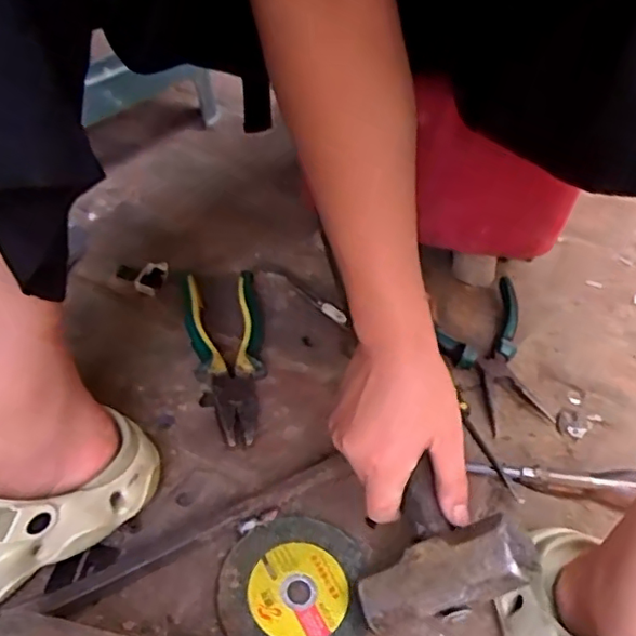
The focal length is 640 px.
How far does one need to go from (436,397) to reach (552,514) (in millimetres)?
170

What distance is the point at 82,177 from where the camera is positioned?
29.0cm

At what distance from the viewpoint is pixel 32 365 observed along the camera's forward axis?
0.364 m

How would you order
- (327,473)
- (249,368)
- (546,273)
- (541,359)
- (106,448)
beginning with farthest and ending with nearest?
(546,273)
(541,359)
(249,368)
(327,473)
(106,448)

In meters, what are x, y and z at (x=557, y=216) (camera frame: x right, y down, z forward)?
(0.222, -0.093, 0.589)

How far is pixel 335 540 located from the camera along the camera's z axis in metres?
0.445

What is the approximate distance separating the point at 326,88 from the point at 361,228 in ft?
0.262

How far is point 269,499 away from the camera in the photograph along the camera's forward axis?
1.491 feet

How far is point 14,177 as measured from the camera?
26.5 cm

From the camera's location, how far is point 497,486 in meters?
0.496

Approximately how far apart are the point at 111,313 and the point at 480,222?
354mm

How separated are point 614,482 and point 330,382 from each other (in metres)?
0.247

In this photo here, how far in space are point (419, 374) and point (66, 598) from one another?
260 millimetres

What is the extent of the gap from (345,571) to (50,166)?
31.3 cm

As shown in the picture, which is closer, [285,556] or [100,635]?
[100,635]

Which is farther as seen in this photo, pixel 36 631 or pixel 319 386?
pixel 319 386

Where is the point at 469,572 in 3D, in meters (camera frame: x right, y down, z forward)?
(0.087, 0.146, 0.353)

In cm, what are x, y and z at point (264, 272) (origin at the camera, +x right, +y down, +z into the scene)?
(-5.4, -4.6, 66.1)

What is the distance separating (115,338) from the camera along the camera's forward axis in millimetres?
580

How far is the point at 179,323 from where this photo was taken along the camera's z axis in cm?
60.8

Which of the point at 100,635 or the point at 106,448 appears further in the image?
the point at 106,448

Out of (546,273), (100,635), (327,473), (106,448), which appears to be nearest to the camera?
(100,635)

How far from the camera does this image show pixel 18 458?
37.4 centimetres
